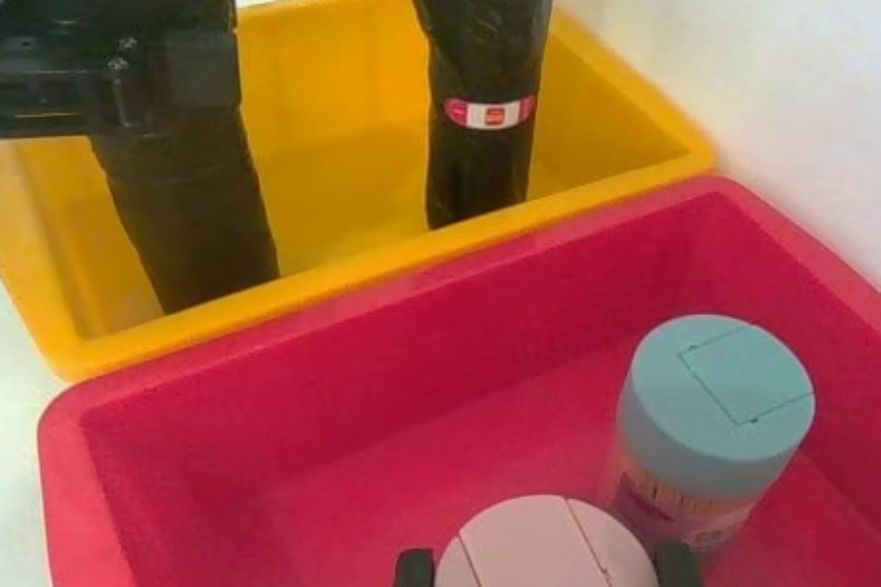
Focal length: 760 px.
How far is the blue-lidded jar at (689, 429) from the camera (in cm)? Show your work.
Actual size ≈ 4.4 cm
Endpoints: (618, 406), (787, 462)
Size in pixels = √((787 − 618)² + (462 − 406)²) = 178 px
Depth = focal length × actual size ÷ size in pixels = 760 × 4.4 ÷ 178 = 18.8 cm
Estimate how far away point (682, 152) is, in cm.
29.1
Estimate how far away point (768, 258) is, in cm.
26.3
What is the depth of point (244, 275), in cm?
27.4
